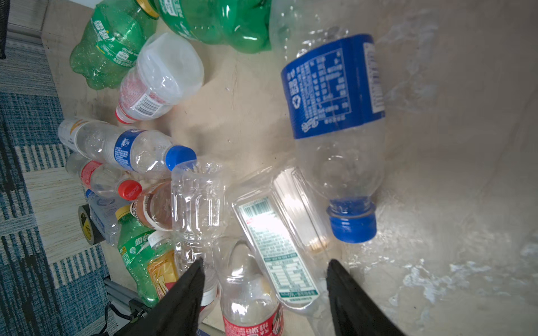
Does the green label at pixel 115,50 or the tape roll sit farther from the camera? tape roll
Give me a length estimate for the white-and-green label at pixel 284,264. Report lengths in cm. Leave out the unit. 7.5
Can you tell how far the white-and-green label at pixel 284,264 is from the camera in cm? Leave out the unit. 12.7
